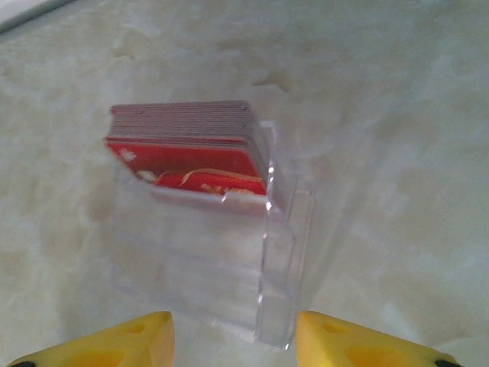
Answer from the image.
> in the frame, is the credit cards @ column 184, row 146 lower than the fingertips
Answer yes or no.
No
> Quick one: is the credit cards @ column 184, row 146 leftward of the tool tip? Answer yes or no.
Yes
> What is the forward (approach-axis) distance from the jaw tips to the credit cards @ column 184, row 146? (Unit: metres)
About 0.071 metres
